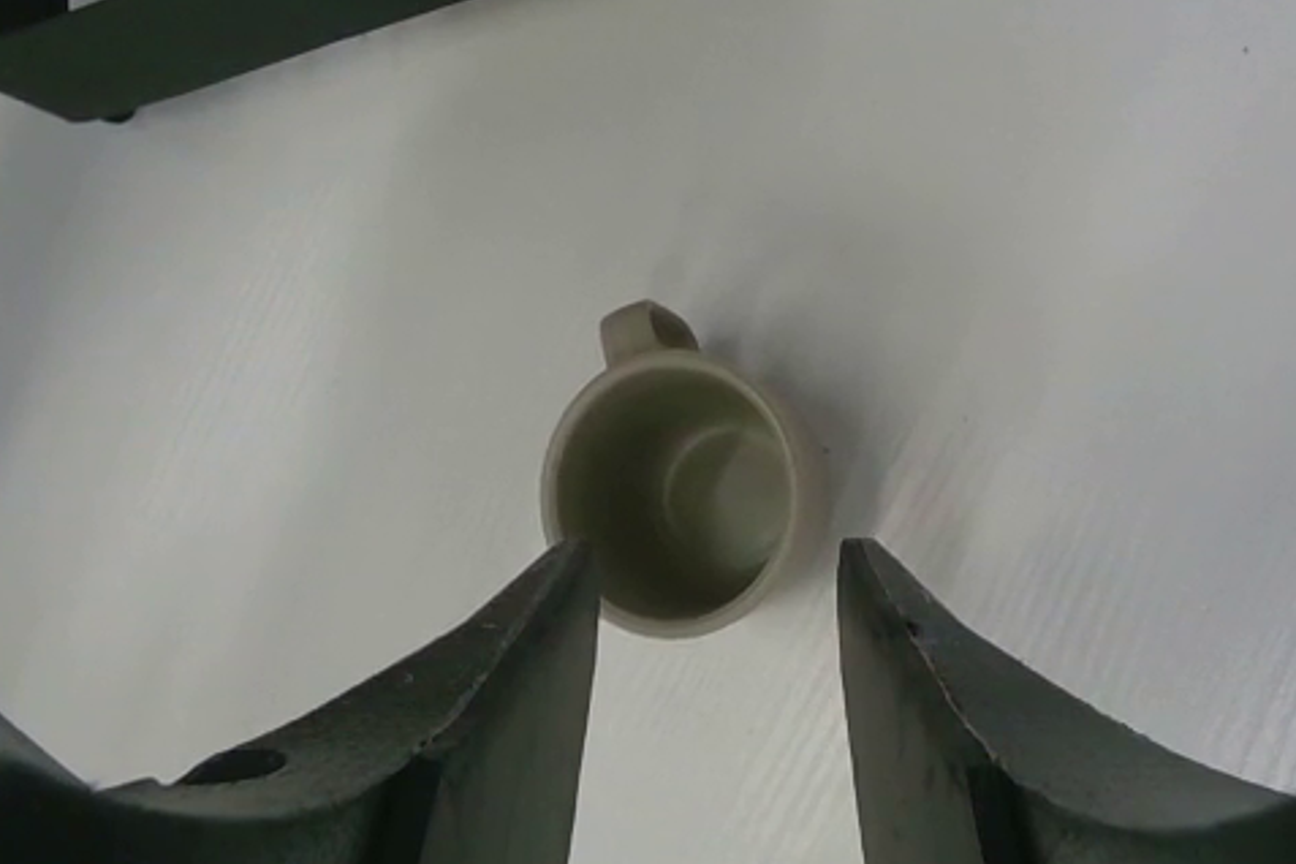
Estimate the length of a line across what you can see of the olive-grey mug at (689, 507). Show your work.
Real size ≈ 6.7 cm
Opposite edges: (572, 408), (780, 583)
Apparent size = sqrt((780 - 572)^2 + (583 - 408)^2) = 272 px
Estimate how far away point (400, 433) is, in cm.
33.6
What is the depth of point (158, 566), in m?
0.361
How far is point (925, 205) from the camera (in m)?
0.290
